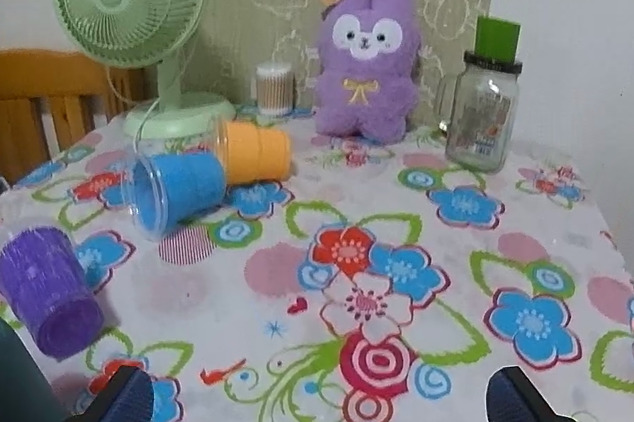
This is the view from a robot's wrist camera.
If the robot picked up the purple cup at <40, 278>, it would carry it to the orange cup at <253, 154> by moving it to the right in the frame.
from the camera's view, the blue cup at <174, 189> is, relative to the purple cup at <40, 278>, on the right.
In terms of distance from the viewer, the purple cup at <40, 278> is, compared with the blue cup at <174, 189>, closer.
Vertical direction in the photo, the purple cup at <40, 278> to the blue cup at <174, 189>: up.
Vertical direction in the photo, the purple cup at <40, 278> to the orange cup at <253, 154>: up.
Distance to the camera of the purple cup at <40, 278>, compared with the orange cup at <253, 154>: closer.
